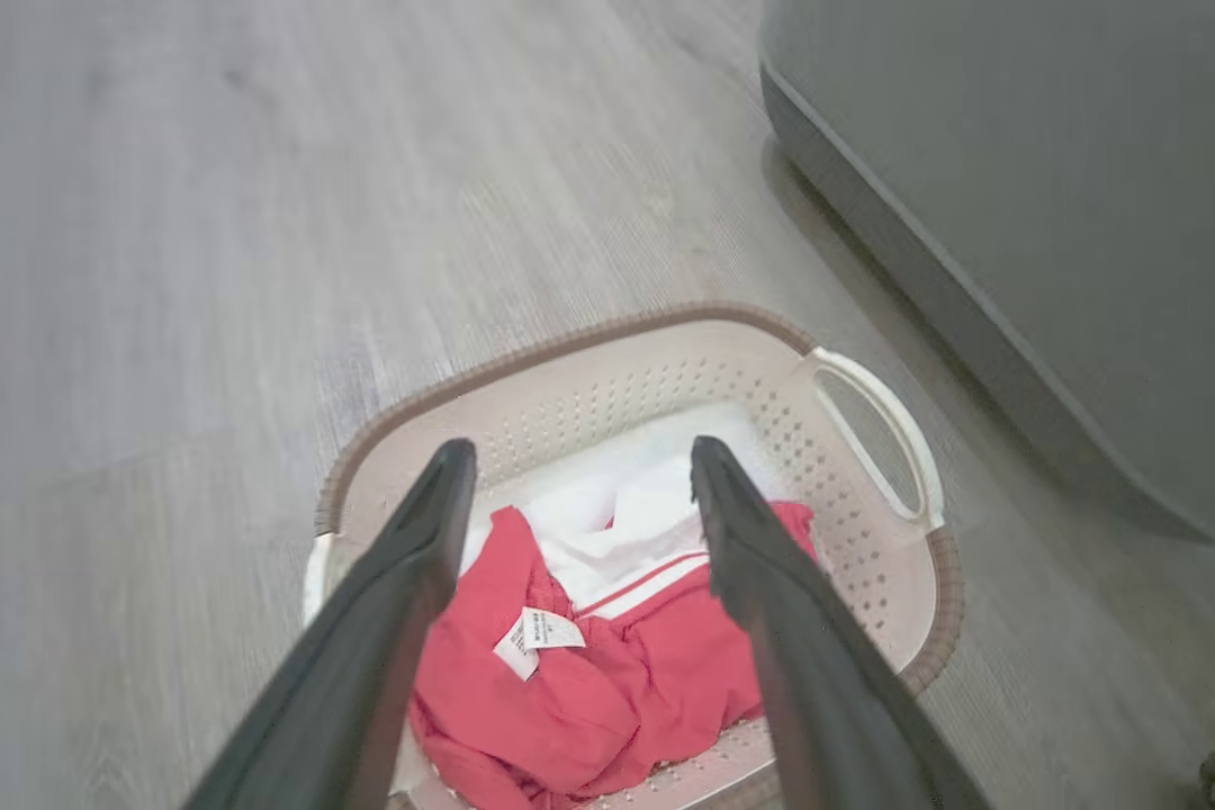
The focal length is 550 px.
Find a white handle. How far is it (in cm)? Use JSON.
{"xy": [824, 363], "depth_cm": 31.5}
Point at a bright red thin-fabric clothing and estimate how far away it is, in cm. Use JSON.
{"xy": [549, 740], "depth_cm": 26.9}
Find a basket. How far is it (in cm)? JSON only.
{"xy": [564, 395], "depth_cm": 34.5}
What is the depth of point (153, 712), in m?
0.350
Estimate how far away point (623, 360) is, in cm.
34.2
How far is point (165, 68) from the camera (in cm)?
64.9
